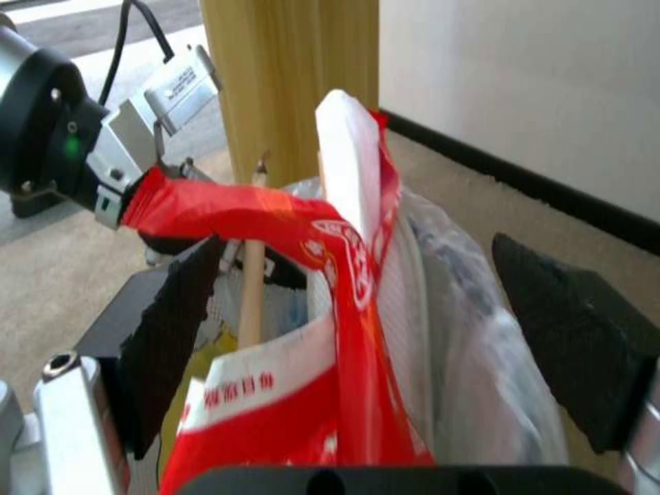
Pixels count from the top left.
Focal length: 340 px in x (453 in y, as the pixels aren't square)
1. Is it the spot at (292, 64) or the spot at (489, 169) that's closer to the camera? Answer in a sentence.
It looks like the spot at (292, 64) is nearer.
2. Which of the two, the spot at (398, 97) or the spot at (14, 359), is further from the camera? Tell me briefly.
the spot at (398, 97)
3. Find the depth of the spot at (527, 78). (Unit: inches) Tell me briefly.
Approximately 32.2 in.
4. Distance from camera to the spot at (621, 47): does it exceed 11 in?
Yes.
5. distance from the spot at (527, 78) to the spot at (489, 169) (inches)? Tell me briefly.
roughly 8.4 in
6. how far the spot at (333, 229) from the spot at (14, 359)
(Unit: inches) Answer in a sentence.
I get 35.2 in.
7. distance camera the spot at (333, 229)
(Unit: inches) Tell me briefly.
About 6.2 in from the camera.
